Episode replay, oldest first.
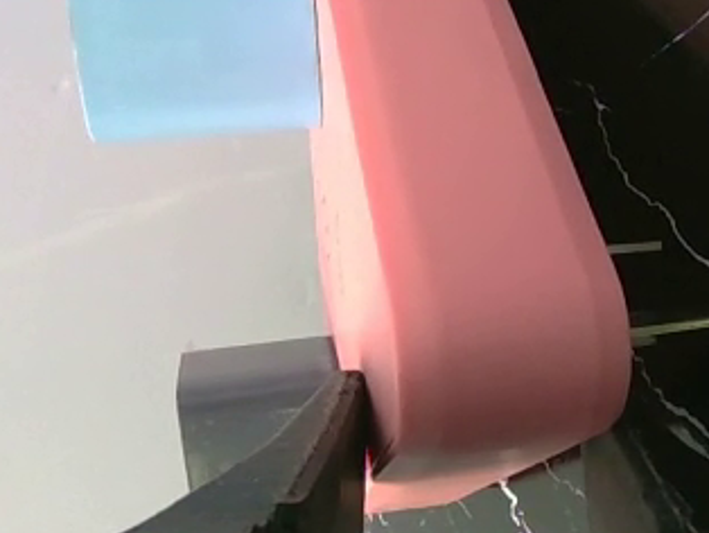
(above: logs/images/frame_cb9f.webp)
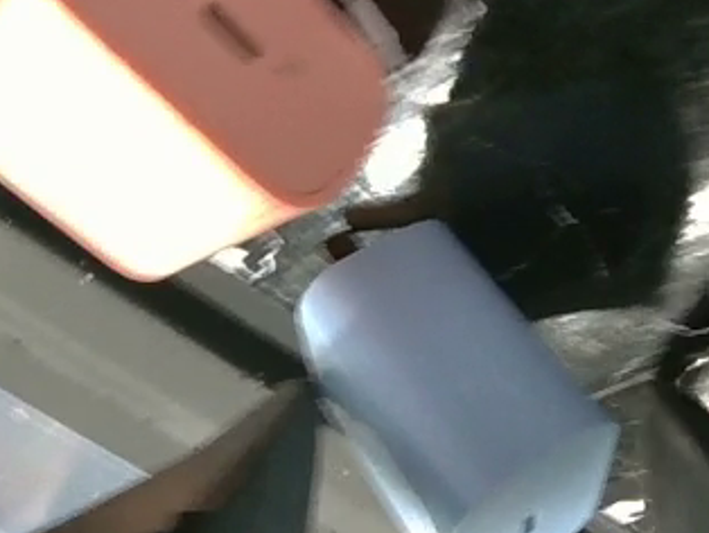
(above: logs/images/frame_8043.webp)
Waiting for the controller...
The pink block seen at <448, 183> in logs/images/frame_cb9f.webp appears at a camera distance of 117 mm.
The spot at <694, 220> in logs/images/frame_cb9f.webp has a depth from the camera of 128 mm.
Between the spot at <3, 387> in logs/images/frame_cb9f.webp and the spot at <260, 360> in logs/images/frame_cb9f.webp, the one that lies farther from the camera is the spot at <3, 387> in logs/images/frame_cb9f.webp.
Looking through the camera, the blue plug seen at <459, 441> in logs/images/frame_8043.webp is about 125 mm away.
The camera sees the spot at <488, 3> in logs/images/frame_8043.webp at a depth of 102 mm.
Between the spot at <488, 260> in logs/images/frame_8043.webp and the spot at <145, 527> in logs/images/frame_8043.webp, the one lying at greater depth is the spot at <488, 260> in logs/images/frame_8043.webp.
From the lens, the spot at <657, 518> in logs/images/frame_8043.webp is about 126 mm away.
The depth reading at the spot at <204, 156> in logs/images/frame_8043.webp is 103 mm.
